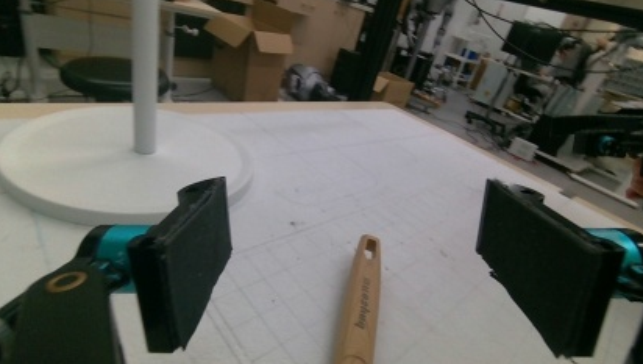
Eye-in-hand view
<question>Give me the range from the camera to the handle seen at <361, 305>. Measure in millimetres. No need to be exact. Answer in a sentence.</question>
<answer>I'd estimate 211 mm.</answer>
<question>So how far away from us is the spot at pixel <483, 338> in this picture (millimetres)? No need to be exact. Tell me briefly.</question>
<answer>242 mm or so.</answer>
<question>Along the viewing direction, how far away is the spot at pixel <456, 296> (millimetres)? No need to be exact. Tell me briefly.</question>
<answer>274 mm.</answer>
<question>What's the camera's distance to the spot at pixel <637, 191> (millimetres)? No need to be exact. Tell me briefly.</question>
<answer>About 381 mm from the camera.</answer>
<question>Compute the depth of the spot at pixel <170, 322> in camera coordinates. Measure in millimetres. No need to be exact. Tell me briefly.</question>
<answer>Maybe 66 mm.</answer>
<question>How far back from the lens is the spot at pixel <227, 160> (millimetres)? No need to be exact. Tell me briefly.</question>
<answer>350 mm from the camera.</answer>
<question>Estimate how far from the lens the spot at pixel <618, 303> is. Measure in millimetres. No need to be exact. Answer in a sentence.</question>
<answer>I'd estimate 323 mm.</answer>
